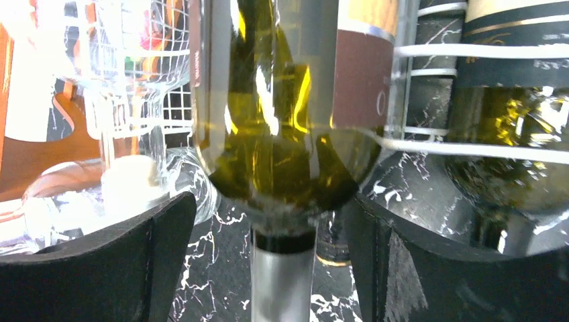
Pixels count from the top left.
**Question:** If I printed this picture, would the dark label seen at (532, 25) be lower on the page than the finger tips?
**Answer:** No.

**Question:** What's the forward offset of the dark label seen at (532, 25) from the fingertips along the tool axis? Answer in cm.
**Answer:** 3.7 cm.

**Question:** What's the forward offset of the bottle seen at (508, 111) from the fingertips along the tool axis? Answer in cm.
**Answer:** 1.9 cm.

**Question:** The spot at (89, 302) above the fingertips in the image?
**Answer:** No.

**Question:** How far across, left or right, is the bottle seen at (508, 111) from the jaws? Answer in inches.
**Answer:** Right: 4.3 in.

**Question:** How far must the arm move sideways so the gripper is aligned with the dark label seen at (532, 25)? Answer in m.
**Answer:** Right: 0.111 m.

